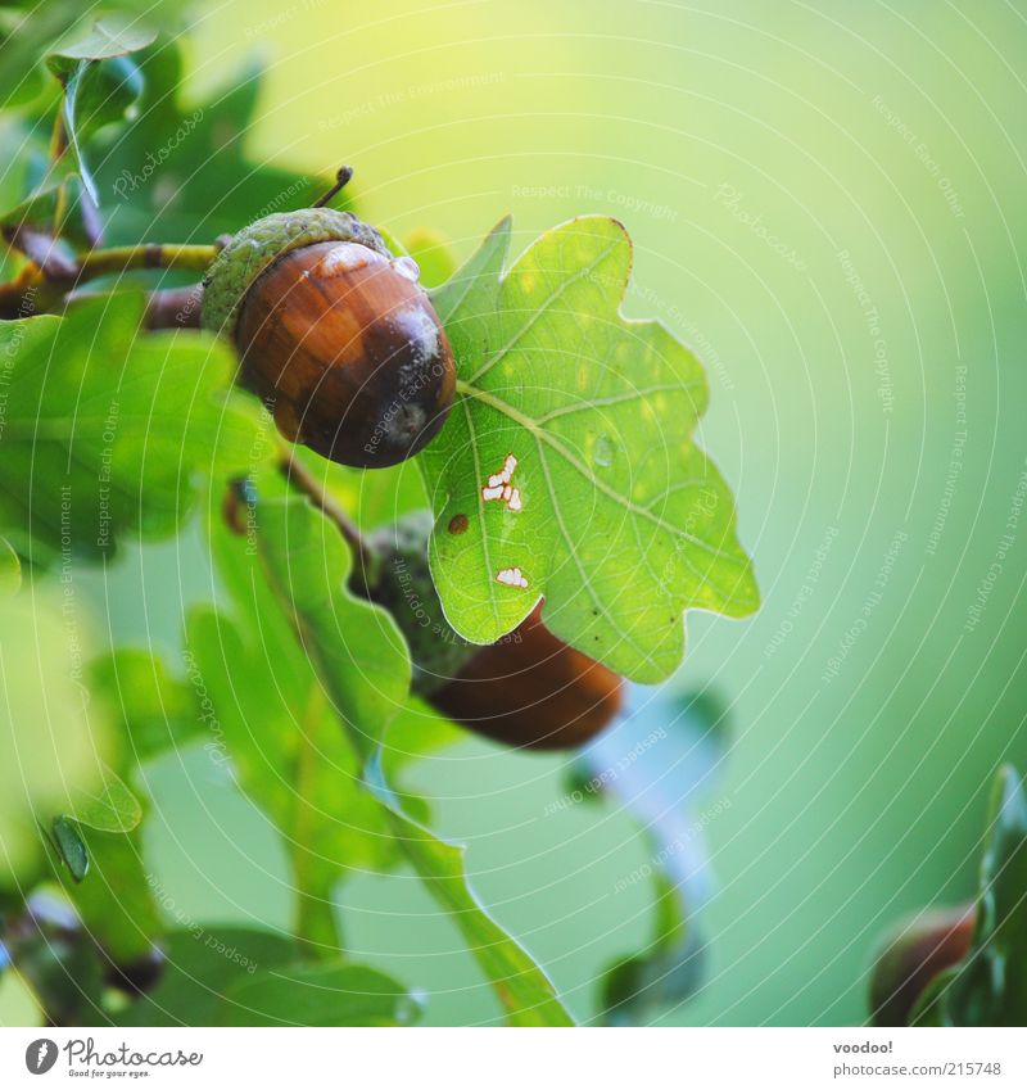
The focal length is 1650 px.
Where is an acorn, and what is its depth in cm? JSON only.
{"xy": [334, 334], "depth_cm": 12.2}
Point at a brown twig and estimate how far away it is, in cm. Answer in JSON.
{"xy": [330, 512], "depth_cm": 14.6}
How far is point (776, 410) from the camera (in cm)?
17.5
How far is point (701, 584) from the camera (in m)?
0.144
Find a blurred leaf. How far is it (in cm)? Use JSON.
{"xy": [362, 711], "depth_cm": 14.9}
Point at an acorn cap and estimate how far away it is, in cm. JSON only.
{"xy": [267, 252], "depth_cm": 12.7}
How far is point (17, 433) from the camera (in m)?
0.136
